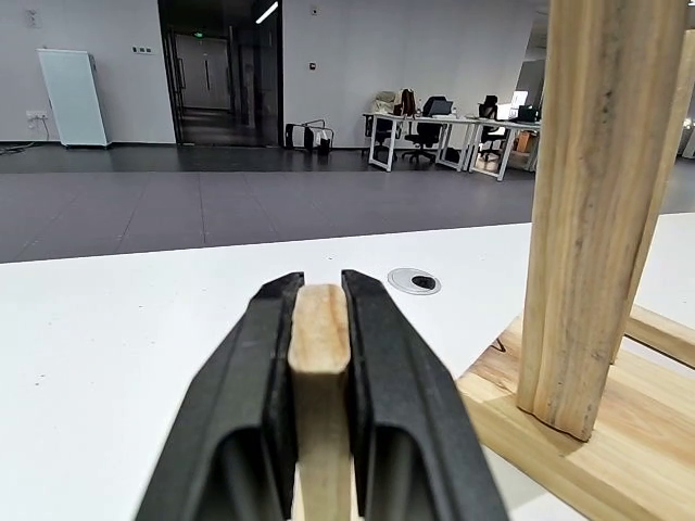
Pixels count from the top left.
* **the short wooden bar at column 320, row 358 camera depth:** 0.06m
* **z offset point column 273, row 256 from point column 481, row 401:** 0.20m
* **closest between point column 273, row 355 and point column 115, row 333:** point column 273, row 355
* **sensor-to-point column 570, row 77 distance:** 0.11m
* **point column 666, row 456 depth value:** 0.17m
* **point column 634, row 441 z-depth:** 0.18m
